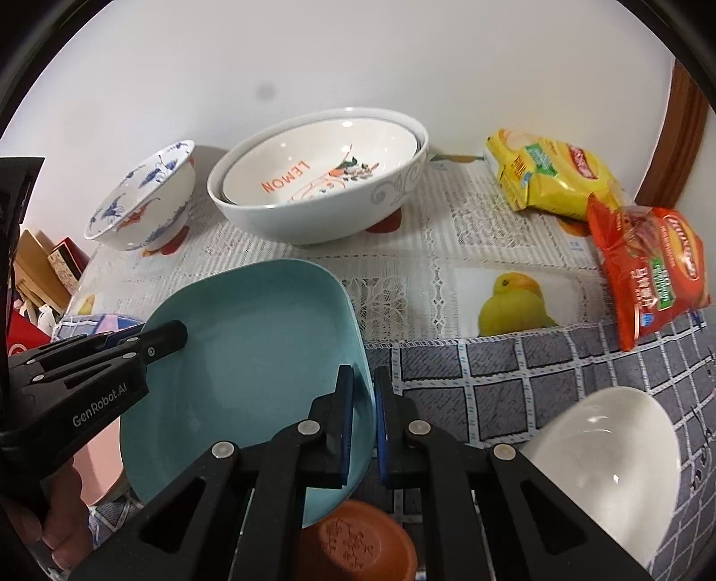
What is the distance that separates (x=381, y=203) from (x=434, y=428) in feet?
0.483

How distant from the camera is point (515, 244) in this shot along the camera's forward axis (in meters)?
0.207

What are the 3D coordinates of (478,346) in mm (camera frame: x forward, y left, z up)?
(162, -72, -26)

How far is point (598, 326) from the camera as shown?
154 millimetres

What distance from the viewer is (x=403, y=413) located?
89 millimetres

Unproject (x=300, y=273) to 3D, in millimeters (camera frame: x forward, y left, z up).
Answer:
(157, 36, 18)

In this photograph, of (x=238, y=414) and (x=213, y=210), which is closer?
(x=238, y=414)

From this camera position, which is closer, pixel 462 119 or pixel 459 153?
pixel 462 119

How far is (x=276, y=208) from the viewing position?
0.158 m

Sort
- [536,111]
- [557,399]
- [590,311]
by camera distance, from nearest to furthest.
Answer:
1. [557,399]
2. [590,311]
3. [536,111]

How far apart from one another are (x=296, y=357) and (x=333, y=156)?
0.765 ft

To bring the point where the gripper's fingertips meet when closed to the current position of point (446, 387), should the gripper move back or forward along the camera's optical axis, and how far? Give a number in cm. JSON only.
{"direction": "forward", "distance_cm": 2.2}

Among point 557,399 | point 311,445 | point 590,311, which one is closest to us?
point 311,445

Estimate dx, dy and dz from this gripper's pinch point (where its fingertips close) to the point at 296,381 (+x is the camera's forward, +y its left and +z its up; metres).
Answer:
(0.015, 0.038, -0.006)

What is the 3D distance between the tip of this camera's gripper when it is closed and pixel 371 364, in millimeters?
36

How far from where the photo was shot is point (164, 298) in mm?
220

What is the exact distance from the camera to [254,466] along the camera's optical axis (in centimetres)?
6.4

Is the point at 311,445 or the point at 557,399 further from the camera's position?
the point at 557,399

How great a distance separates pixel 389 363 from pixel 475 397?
5.6 centimetres

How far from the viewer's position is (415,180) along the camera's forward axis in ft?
0.615

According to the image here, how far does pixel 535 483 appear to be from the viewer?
50 millimetres

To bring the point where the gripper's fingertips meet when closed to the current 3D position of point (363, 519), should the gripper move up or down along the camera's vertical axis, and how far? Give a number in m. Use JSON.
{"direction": "down", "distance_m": 0.068}

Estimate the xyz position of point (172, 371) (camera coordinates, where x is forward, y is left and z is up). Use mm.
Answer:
(145, 125, -43)

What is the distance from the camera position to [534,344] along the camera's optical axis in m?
0.156

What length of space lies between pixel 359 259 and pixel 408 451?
0.157m

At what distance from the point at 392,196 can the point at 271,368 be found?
13.6 cm
